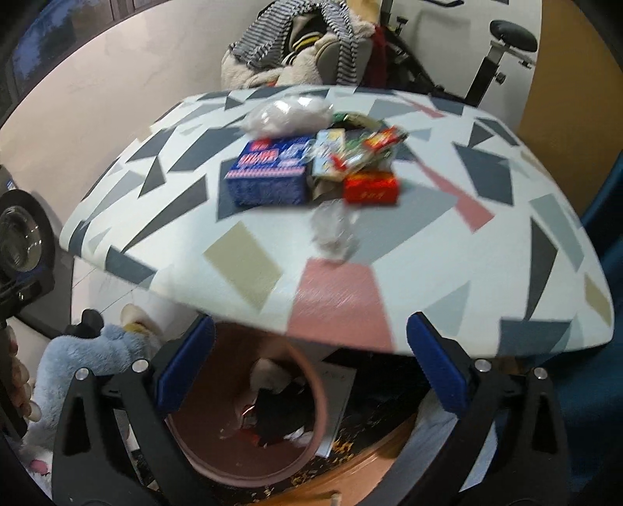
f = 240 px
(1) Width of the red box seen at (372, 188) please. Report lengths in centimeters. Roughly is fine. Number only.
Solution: 3
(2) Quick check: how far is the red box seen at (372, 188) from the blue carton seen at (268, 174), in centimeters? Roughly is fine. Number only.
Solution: 10
